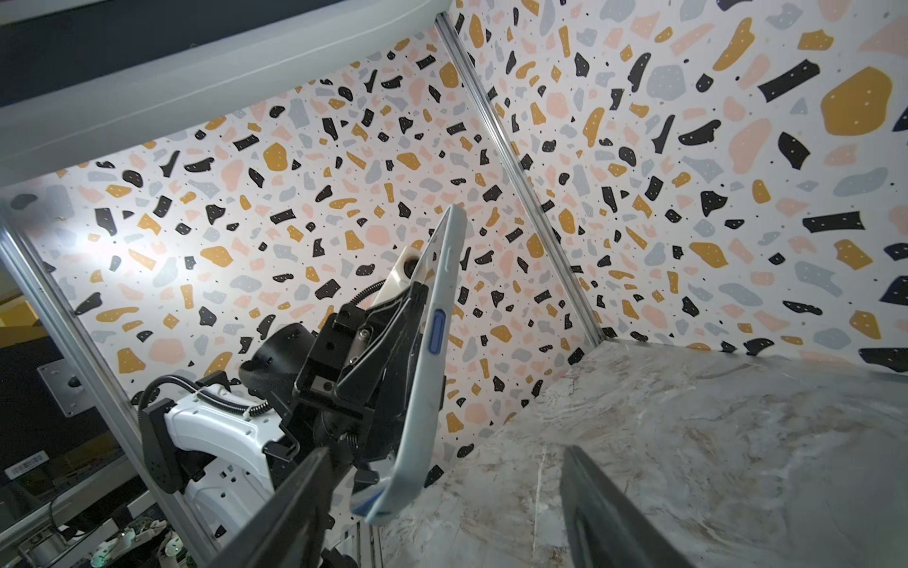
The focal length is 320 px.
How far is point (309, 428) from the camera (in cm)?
29.8
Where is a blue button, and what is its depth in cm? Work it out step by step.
Location: (437, 335)
Opposite edges: (434, 354), (441, 309)
Size in the image = √((441 − 434)² + (354 − 309)²) = 46 px
Real size ≈ 1.8 cm
Distance from the camera = focal length × real size ÷ size in the image = 320 × 1.8 ÷ 46 = 12.5 cm
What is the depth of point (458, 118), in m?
0.882
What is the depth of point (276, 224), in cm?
75.4
